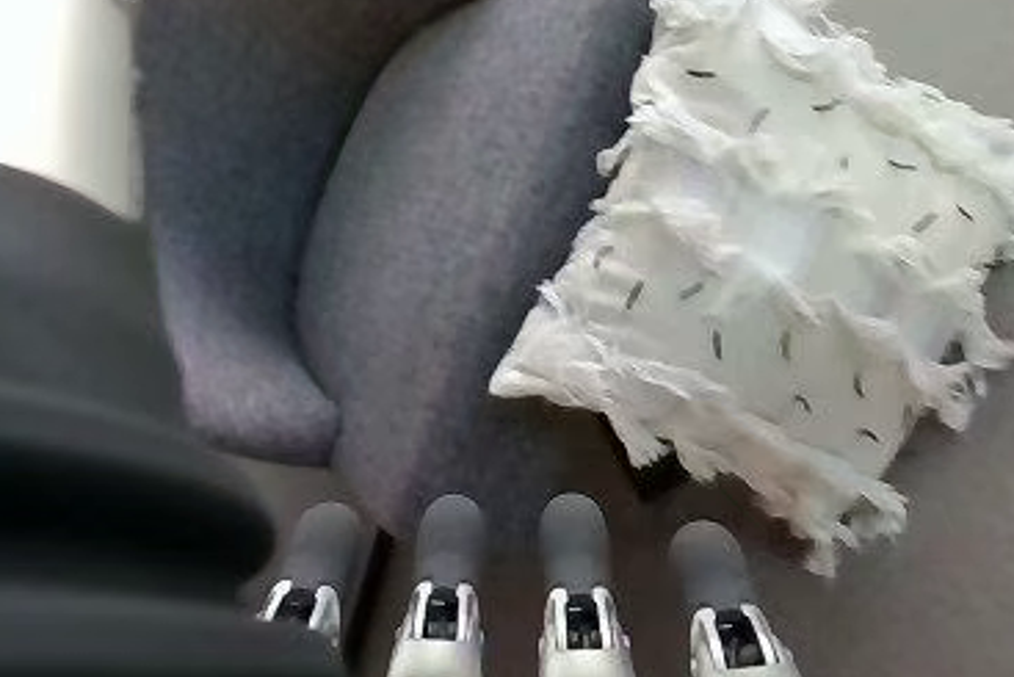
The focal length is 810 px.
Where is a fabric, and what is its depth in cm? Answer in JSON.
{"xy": [761, 305], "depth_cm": 60.8}
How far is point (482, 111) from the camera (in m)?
0.764
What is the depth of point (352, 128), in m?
1.116
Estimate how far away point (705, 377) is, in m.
0.627
